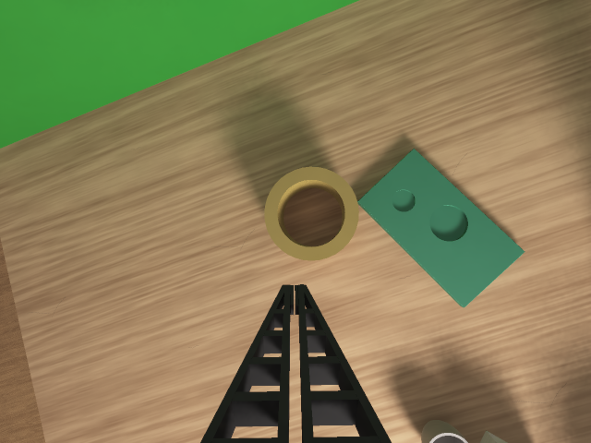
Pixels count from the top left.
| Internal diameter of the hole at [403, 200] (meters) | 0.03 metres |
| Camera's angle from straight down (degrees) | 7° |
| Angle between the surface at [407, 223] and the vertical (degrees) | 90° |
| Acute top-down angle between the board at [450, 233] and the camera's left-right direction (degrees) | 47° |
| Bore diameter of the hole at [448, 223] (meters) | 0.04 metres |
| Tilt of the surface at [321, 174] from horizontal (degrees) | 0° |
